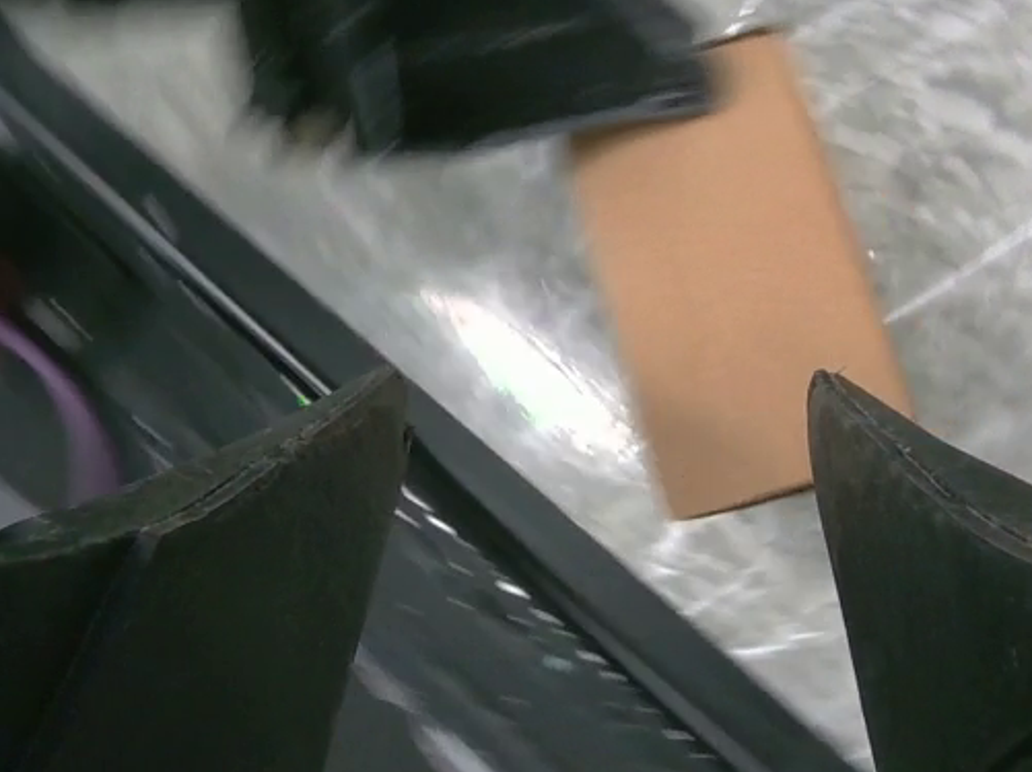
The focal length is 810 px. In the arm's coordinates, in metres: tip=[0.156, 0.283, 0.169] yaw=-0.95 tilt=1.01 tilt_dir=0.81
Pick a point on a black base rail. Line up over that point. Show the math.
Black base rail: pixel (577, 585)
Where the gripper would land: (655, 389)
Error right in the picture ≈ -0.065 m
Error up in the picture ≈ -0.077 m
Picture right, in the arm's axes = (cos(yaw), sin(yaw)) = (cos(-0.95), sin(-0.95)) = (0.582, -0.813)
Picture up, in the arm's axes = (-sin(yaw), cos(yaw)) = (0.813, 0.582)
Move = error right × picture right + error up × picture up = -0.065 × (0.582, -0.813) + (-0.077) × (0.813, 0.582) = (-0.100, 0.008) m
Goal = tip + move = (0.156, 0.283) + (-0.100, 0.008) = (0.056, 0.291) m
Length of the move = √((-0.100)² + 0.008²) = 0.100 m
Lined up already (within 0.02 m)? 0.100 ≥ 0.02, so no
